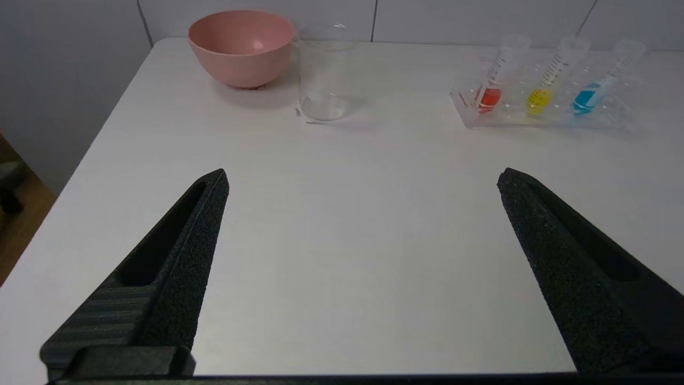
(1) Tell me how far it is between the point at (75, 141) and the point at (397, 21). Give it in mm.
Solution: 772mm
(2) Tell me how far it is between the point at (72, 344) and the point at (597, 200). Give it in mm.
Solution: 489mm
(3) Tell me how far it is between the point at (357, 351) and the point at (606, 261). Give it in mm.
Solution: 238mm
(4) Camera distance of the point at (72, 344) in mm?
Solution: 61mm
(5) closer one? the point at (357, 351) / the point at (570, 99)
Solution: The point at (357, 351)
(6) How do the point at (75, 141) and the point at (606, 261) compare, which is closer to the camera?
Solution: The point at (606, 261)
